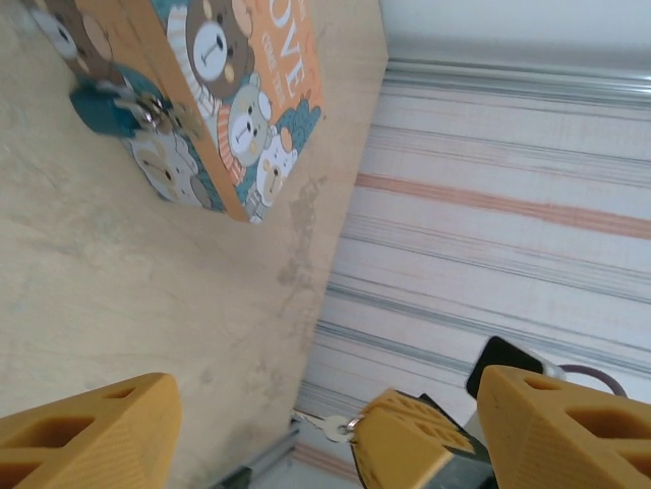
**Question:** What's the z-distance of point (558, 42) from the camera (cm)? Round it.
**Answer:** 71 cm

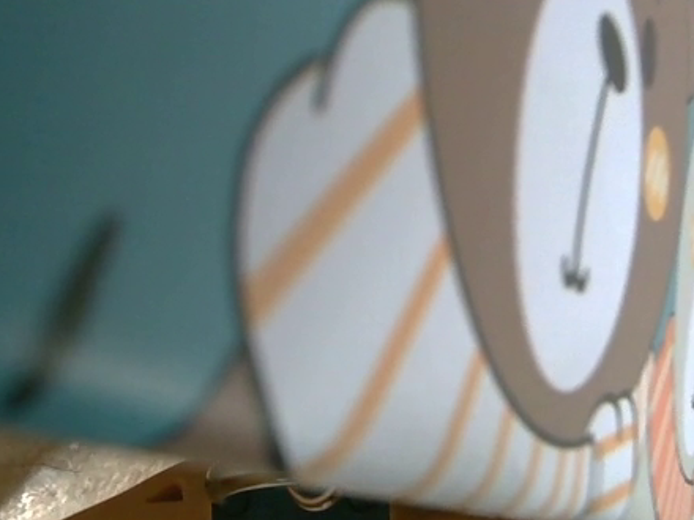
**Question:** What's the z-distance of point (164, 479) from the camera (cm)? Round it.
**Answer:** 8 cm

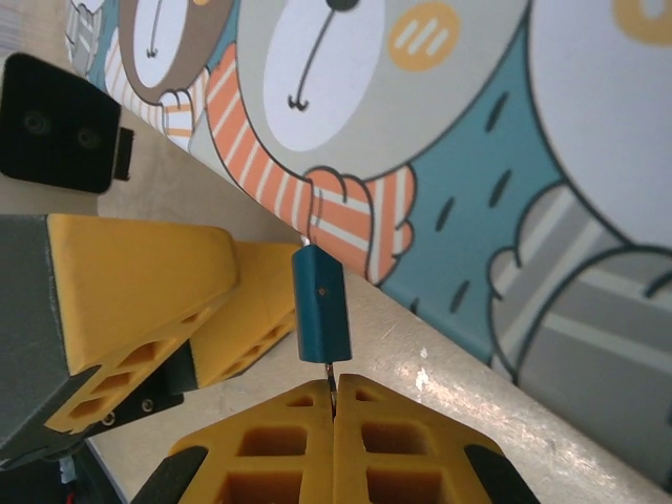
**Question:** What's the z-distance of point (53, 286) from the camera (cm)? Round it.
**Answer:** 8 cm

